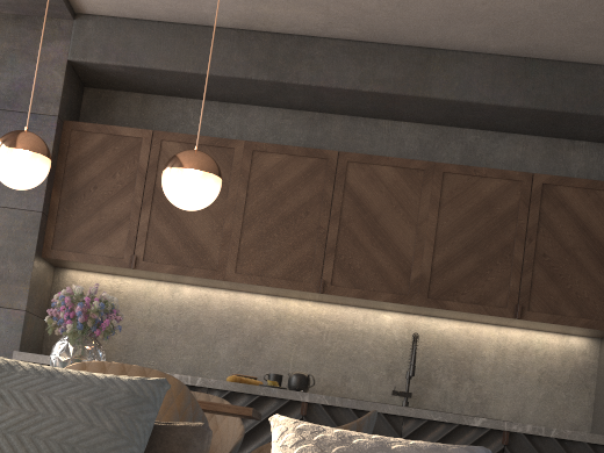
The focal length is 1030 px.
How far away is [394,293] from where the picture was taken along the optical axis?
607 centimetres

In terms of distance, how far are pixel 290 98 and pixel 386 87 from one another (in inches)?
24.5

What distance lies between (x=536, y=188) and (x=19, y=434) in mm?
4603

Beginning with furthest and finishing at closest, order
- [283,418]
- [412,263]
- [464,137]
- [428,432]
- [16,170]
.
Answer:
[464,137]
[412,263]
[428,432]
[16,170]
[283,418]

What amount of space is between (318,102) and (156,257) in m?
1.40

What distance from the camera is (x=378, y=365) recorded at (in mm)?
6328

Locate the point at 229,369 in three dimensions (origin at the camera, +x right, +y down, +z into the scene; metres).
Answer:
(-0.45, 0.89, 6.32)

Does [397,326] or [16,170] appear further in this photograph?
[397,326]

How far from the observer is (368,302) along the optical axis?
20.2 feet

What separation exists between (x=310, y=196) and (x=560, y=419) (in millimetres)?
2001

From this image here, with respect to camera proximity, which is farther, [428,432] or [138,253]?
[138,253]

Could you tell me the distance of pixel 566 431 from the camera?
18.6 ft

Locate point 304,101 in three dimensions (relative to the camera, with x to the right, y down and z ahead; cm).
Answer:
(1, -77, 649)

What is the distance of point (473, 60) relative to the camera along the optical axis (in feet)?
20.4

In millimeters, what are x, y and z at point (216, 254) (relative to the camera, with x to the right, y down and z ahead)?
(-509, 169, 6122)

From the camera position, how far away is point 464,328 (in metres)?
6.37

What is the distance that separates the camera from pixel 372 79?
6191mm

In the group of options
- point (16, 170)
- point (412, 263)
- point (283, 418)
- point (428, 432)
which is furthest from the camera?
point (412, 263)

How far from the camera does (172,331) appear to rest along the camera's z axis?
20.9ft

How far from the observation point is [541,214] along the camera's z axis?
616cm

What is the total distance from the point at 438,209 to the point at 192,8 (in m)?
1.85

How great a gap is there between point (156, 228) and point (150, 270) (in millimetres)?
258

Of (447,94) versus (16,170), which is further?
(447,94)
